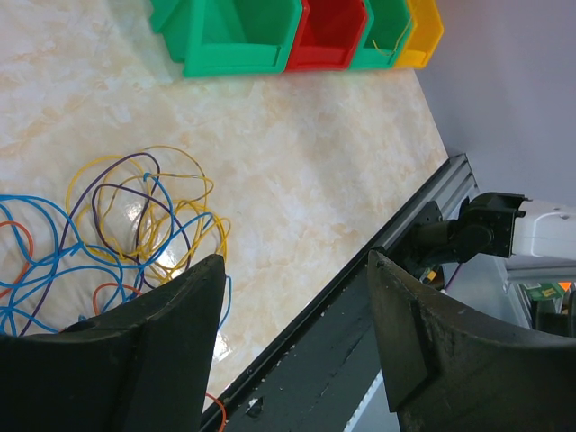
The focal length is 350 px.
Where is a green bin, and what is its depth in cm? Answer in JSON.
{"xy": [217, 36], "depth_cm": 36.1}
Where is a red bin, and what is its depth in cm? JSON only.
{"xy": [333, 24], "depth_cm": 44.3}
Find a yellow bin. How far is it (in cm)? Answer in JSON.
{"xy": [423, 40], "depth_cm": 60.3}
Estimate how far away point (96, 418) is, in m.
0.061
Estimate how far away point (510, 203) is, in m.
0.436
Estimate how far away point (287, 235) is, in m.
0.382
